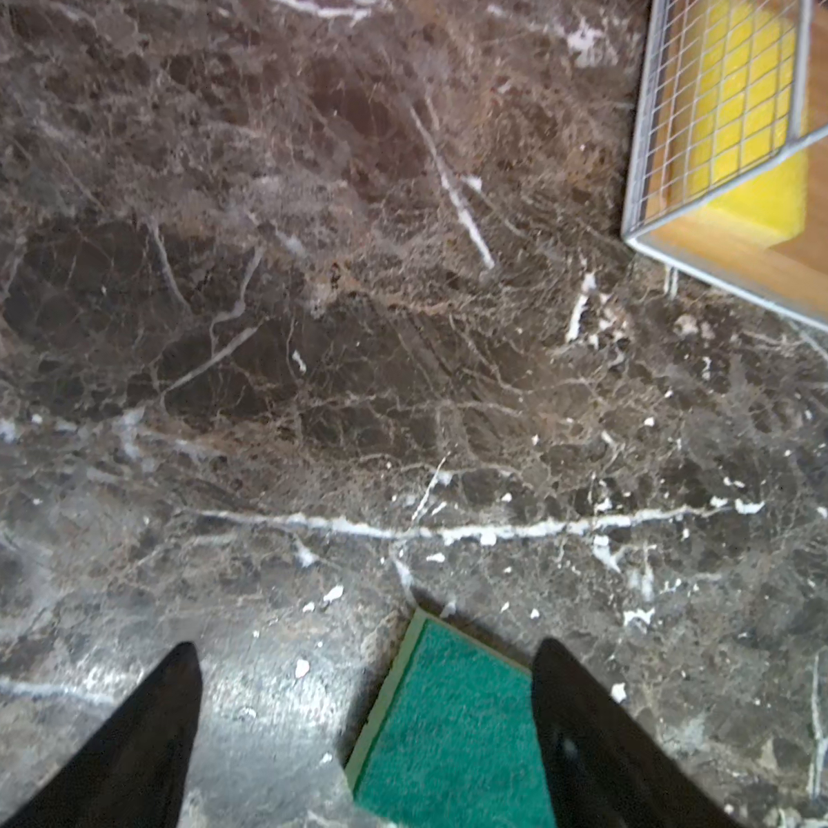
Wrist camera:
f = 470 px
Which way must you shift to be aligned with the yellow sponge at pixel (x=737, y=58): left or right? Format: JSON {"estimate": "right"}
